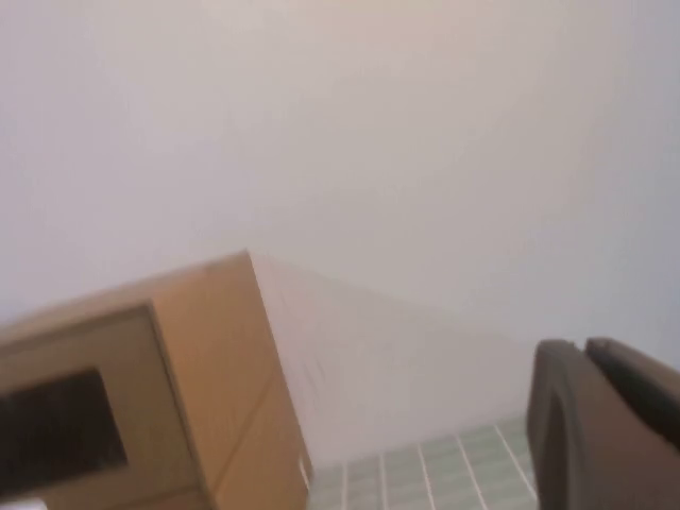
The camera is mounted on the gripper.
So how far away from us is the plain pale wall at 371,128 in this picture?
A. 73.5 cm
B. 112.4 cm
A.
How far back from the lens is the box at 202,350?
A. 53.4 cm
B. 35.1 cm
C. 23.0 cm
A.
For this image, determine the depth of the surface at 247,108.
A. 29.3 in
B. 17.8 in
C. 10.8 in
A.
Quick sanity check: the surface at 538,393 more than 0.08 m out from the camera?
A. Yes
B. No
A.
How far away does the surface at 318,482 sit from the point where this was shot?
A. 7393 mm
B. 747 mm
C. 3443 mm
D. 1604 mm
B.
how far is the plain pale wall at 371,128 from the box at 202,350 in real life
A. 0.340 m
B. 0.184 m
A.
